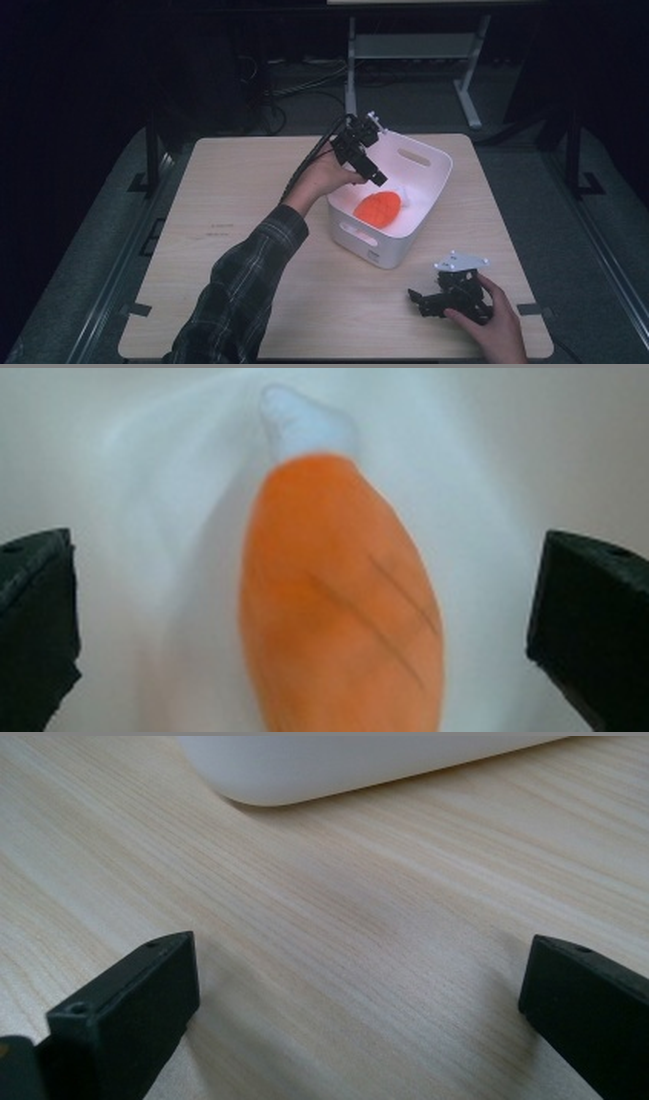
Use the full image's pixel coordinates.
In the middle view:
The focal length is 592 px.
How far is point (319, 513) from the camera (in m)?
0.22
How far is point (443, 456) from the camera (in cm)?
26.6
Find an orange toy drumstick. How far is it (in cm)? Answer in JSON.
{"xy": [343, 619], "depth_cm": 20.6}
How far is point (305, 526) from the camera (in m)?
0.22
